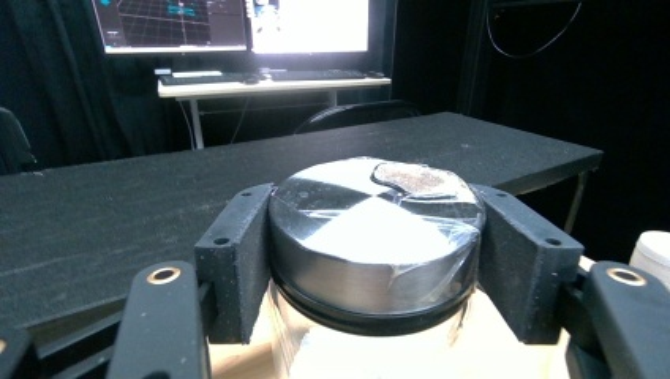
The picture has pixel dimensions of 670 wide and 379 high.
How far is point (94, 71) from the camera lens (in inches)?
68.76

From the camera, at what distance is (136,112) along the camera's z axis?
184.8cm

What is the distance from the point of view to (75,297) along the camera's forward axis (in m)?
0.139

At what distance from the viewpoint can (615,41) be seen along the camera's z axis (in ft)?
3.352

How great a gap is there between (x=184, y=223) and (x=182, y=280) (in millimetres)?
140

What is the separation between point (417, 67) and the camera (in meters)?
1.242

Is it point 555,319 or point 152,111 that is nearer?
point 555,319

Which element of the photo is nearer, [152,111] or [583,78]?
[583,78]

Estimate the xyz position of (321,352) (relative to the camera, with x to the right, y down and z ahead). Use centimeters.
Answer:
(-0.3, 3.8, 7.9)

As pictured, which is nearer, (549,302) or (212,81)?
(549,302)

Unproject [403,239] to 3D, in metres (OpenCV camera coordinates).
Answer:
(0.015, 0.011, 0.075)

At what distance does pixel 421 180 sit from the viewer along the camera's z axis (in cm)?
9.7

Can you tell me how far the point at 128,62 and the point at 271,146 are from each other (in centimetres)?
185.2

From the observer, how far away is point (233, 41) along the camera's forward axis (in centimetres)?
186.9

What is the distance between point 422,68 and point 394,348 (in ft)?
4.322

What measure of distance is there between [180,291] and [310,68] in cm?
221.5

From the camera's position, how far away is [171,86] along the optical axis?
1.540m
